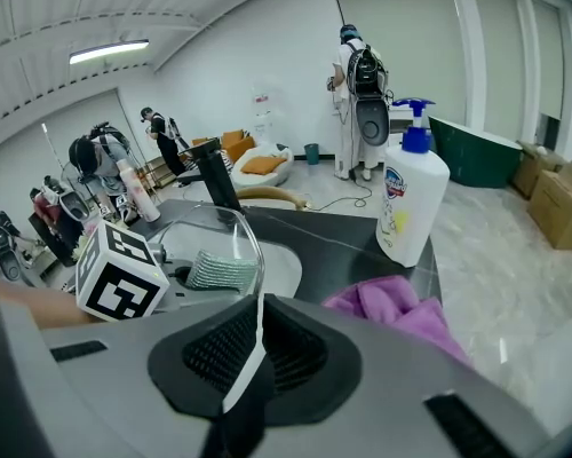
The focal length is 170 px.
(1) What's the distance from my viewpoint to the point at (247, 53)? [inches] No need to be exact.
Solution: 72 in
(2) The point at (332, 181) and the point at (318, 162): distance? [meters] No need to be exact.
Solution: 0.73 m
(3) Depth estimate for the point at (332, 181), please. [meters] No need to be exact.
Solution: 2.07 m
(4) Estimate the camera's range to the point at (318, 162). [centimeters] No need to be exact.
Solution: 262 cm
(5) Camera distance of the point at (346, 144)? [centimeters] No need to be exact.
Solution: 175 cm
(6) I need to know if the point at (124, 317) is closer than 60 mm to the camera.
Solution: no
